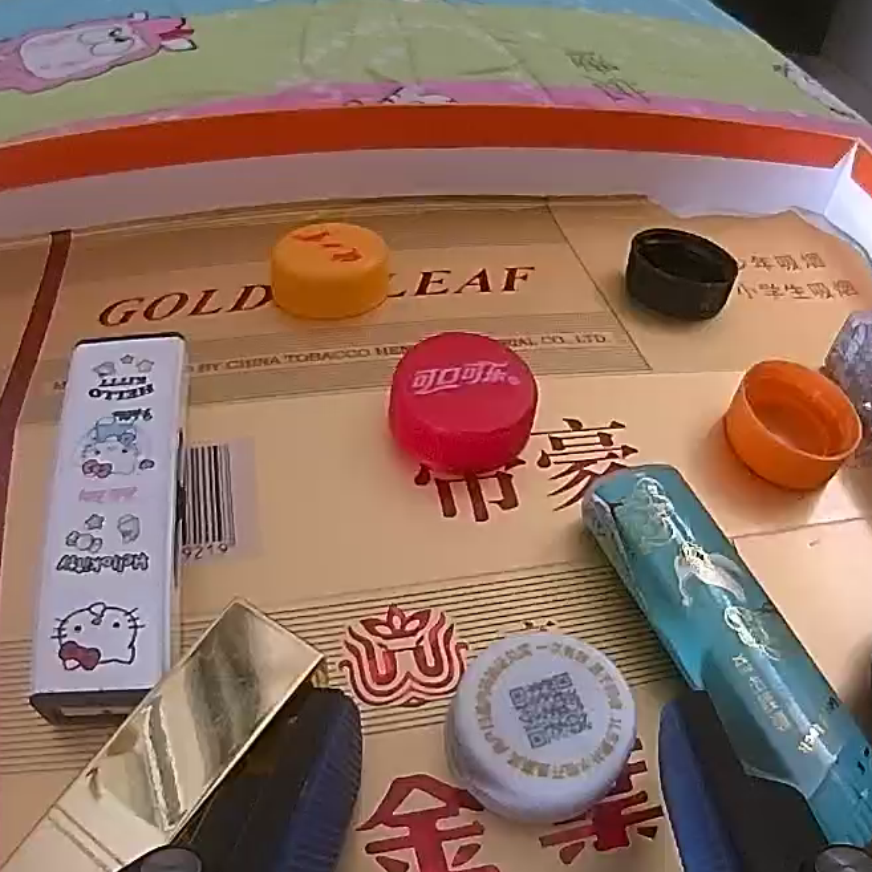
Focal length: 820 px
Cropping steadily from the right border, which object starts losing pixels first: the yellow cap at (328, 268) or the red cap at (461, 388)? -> the red cap
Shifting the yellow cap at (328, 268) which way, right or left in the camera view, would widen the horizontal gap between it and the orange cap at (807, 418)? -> left
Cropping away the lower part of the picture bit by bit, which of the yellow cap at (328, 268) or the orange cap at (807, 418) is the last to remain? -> the yellow cap
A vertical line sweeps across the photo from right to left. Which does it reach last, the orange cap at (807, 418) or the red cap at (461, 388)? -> the red cap
